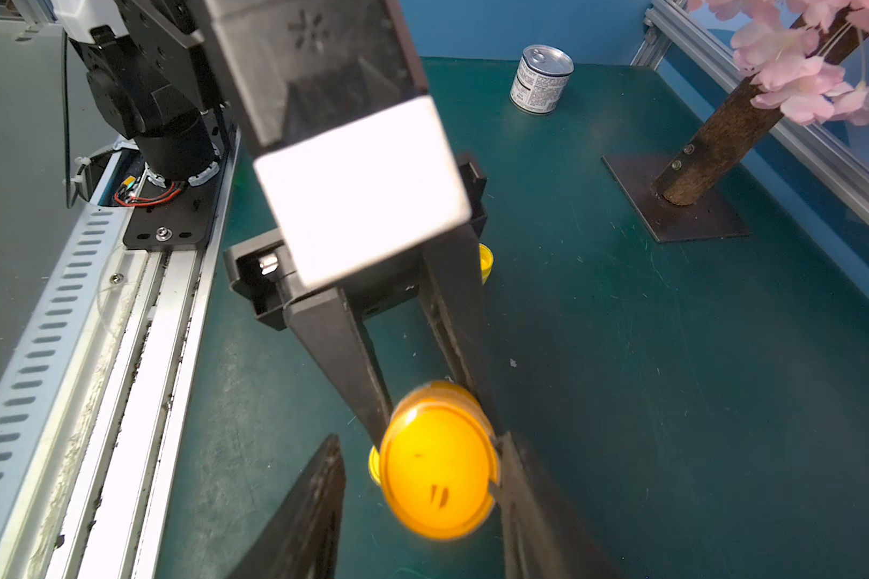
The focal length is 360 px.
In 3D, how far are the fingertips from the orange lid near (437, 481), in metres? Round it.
Approximately 0.01 metres.
